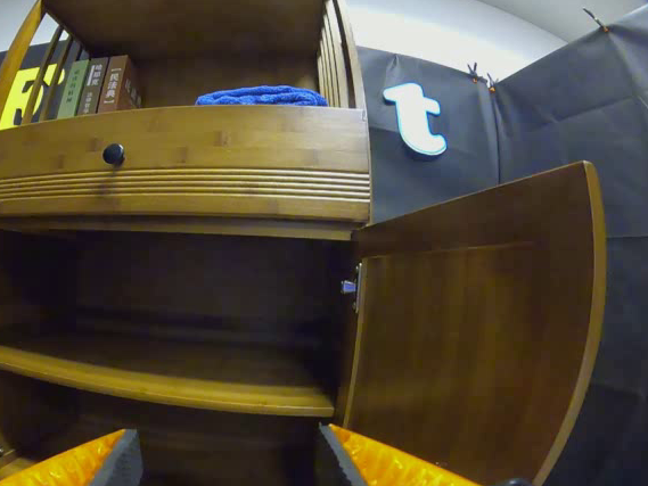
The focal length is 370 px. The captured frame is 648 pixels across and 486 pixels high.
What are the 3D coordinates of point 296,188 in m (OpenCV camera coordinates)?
(-0.025, -0.061, 0.358)

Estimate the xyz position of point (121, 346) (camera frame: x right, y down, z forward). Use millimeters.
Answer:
(-321, 191, 499)

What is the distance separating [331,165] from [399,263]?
0.483 ft

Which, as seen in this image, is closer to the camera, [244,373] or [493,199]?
[493,199]

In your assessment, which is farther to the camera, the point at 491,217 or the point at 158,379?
the point at 158,379

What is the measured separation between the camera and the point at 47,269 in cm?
52.2

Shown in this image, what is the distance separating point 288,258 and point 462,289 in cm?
54.0

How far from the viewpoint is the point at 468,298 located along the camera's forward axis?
190 millimetres

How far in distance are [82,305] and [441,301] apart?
714 millimetres

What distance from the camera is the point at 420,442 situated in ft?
0.651

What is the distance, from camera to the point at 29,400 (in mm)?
427

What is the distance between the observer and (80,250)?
2.099ft

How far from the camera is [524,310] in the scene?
5.76 inches

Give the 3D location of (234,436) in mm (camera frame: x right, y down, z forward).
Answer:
(-168, 468, 659)

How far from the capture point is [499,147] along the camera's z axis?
1082mm

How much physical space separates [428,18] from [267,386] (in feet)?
4.836

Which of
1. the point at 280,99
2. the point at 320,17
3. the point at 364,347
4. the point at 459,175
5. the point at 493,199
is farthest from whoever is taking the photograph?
the point at 459,175

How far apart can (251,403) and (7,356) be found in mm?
342

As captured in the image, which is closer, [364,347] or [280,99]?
[364,347]

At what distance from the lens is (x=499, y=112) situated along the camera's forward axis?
1072 millimetres

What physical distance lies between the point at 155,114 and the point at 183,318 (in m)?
0.473

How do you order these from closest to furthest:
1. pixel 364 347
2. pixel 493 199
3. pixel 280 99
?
pixel 493 199
pixel 364 347
pixel 280 99

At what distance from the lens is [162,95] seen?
0.690m
